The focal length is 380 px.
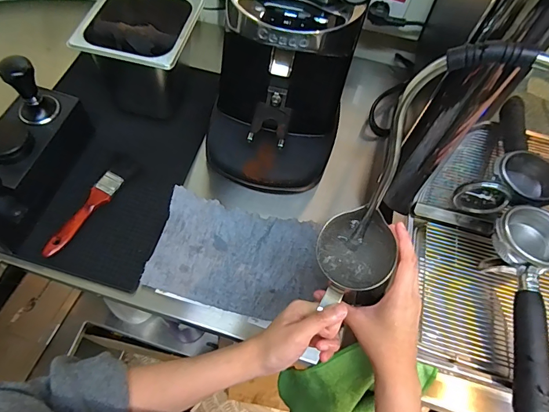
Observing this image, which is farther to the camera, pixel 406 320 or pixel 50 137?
pixel 50 137

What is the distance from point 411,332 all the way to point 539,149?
44.6 centimetres

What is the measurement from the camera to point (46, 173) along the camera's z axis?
1.706 ft

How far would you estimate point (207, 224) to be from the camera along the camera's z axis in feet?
1.857

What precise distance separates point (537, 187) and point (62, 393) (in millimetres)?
535

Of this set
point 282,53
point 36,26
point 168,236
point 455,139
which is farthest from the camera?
point 36,26

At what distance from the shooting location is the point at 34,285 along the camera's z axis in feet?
2.252

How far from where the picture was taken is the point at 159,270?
51.5 centimetres

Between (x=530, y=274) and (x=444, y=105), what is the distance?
19.6 cm

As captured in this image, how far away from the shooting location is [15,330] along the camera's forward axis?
2.242ft

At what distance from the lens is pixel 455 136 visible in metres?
0.404

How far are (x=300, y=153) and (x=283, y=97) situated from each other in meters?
0.100

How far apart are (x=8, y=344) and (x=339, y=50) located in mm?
772

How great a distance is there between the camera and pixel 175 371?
34.0 cm

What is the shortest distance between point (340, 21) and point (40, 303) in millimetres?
743

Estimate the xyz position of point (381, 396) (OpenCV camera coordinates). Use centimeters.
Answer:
(9.6, 17.3, 35.4)

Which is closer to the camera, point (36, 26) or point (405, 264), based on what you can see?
point (405, 264)

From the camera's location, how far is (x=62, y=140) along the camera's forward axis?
1.778 ft

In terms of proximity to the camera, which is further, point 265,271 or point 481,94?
point 265,271

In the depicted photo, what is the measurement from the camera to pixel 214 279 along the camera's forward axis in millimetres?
524

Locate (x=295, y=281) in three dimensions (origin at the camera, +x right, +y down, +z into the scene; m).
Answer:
(0.028, 0.106, 0.541)

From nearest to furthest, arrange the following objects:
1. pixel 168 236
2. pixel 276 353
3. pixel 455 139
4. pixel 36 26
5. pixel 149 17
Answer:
pixel 276 353
pixel 455 139
pixel 168 236
pixel 149 17
pixel 36 26

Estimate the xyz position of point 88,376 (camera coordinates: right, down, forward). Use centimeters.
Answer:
(-16.1, 14.6, 31.0)
